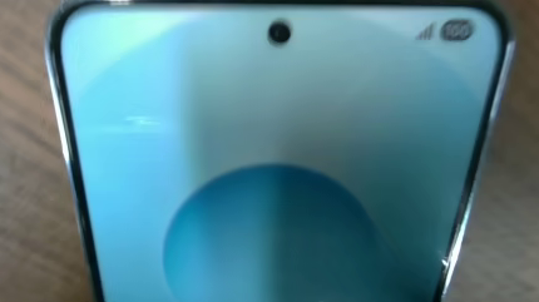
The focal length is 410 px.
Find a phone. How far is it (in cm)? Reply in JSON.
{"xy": [275, 115], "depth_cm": 6.6}
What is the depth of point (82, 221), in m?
0.081
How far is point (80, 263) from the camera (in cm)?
8.8
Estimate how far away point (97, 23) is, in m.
0.061
